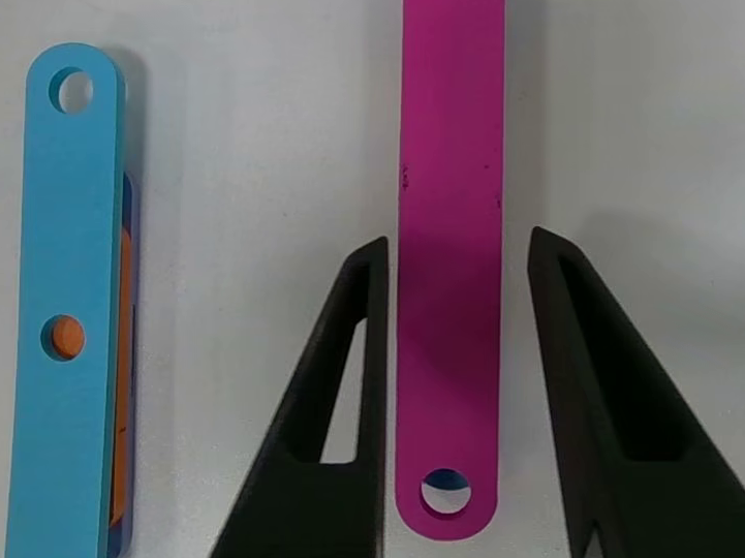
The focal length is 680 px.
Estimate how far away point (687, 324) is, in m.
0.131
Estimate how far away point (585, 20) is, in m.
0.136
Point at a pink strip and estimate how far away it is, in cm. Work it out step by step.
Pixel: (448, 229)
Edge pixels: (399, 221), (501, 223)
Size in the image = sqrt((501 - 399)^2 + (223 - 221)^2) = 102 px
Actual size ≈ 1.9 cm
Depth = focal length * actual size / size in the image = 680 * 1.9 / 102 = 12.7 cm
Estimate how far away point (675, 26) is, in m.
0.134
